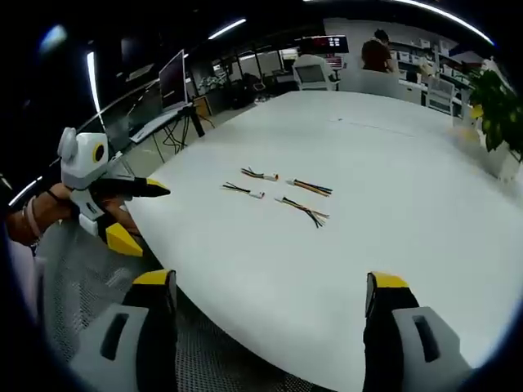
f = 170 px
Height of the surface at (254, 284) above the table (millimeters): 0
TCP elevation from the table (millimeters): 64
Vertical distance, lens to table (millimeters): 191
